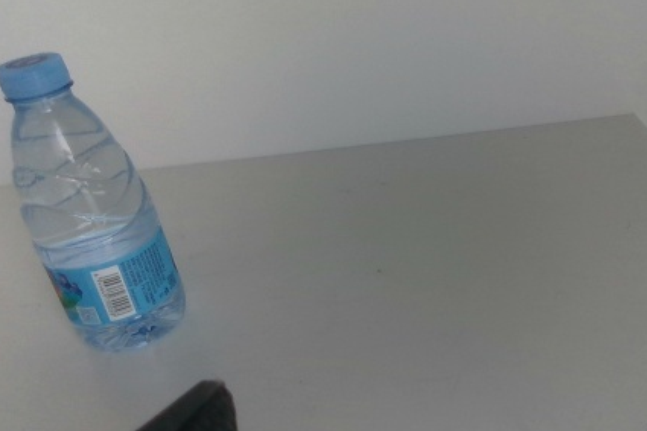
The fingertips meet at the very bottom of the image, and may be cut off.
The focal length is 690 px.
- Find the left/right offset of the blue cap relative to the tips of the gripper. Answer in millimetres. Just the number. Use signs: + is right.
= -188
- what's the forward distance to the blue cap from the fingertips along the tool axis
Answer in millimetres. Just the number.
= 237
- Am I supposed to move up or down in my camera frame to point at the blue cap?
= up
